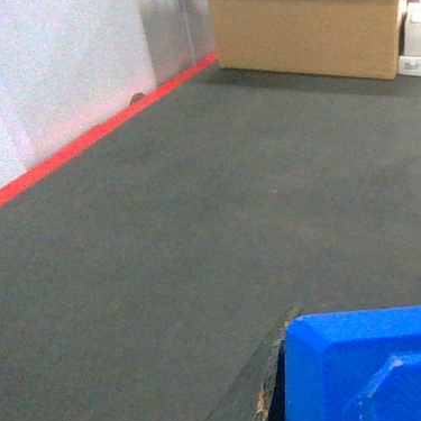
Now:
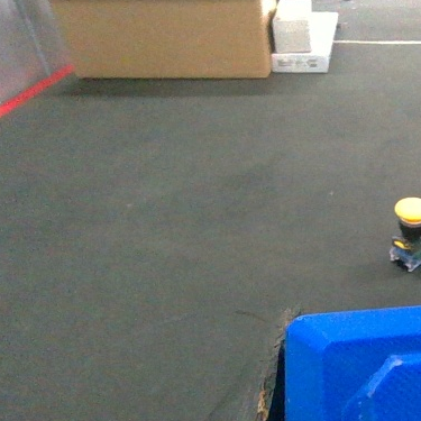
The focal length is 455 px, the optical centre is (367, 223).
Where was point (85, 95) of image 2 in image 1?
[228, 84]
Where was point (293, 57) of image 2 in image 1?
[420, 61]
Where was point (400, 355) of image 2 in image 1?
on the gripper
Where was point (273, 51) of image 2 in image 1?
[401, 53]
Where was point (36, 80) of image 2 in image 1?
[186, 67]
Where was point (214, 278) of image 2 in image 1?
[359, 272]
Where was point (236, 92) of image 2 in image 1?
[365, 91]
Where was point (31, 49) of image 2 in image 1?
[186, 40]
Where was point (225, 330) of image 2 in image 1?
hidden
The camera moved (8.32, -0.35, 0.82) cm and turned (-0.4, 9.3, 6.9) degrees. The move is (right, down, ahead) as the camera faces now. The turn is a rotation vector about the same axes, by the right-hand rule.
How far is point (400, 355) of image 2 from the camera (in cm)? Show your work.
Same point in image 1: it moves with the camera, so can't triangulate
Depth by eye ≈ 6.9 cm
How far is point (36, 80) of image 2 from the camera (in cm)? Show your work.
Same point in image 1: (186, 67)
Lens distortion: small
Corrected for the turn = (186, 67) rotated by (0.4, -9.3, -6.9) degrees = (73, 79)
Shift in x = 73 − 36 = 37 px
Pixels from centre = 73 − 367 = -294 px
Depth = (focal length × move right − pixels from centre × move ahead) / shift = (455 × 8.32 − (-294) × 0.82) / 37 = (3785.6 − (-241.08)) / 37 = 4026.68 / 37 = 108.8 cm
